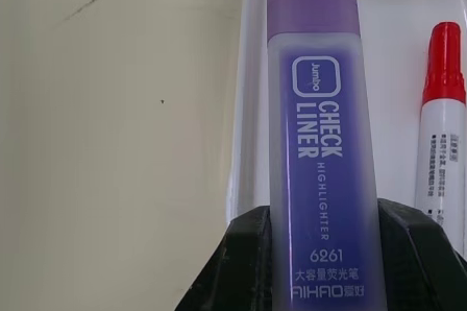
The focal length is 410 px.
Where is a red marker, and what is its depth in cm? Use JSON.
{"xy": [440, 171], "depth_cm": 11.8}
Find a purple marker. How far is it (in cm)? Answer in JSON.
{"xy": [326, 250], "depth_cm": 8.5}
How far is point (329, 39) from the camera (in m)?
0.105
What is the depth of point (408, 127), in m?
0.137
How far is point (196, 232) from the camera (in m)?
0.124
